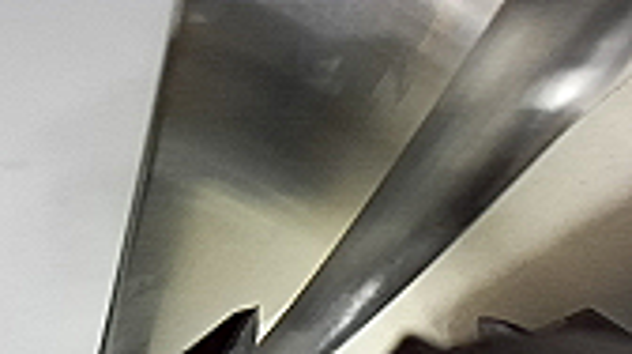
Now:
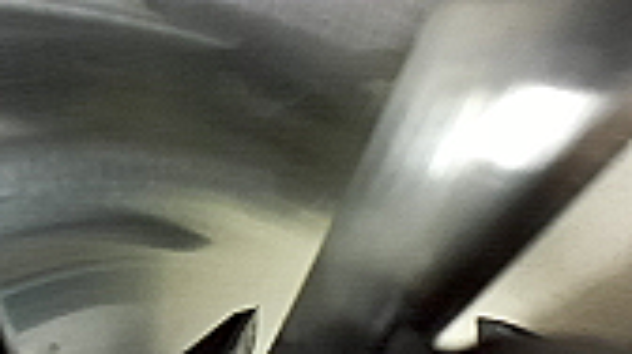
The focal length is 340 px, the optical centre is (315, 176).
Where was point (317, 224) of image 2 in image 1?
[331, 201]
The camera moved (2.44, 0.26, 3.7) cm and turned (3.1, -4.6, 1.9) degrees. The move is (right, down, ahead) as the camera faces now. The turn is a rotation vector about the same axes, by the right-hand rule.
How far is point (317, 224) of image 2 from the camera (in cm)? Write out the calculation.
Same point in image 1: (331, 201)
Lens distortion: small
Corrected for the turn = (331, 201) rotated by (-3.1, 4.6, -1.9) degrees = (360, 219)
Parallax in x = 360 - 317 = 43 px
Pixels from centre = 360 - 315 = 45 px
Depth = (focal length * move right - pixels from centre * move ahead) / parallax = (340 * 2.44 - 45 * 3.7) / 43 = (829.6 - 166.5) / 43 = 663.1 / 43 = 15.4 cm
